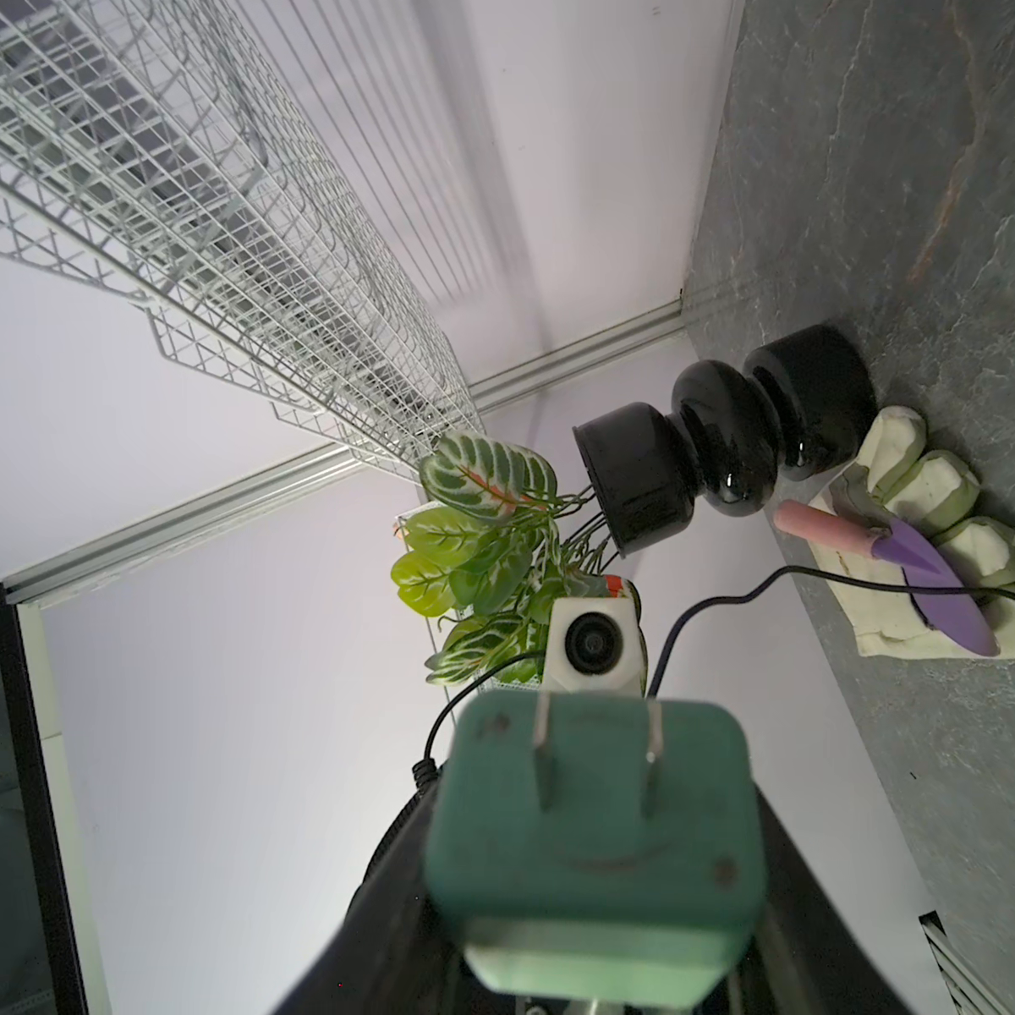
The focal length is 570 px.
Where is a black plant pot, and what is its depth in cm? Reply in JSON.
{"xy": [774, 417], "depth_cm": 36.3}
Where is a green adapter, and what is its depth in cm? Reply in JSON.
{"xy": [593, 840], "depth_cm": 6.7}
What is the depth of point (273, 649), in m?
0.76
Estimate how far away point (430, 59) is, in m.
0.35
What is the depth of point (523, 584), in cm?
32.1
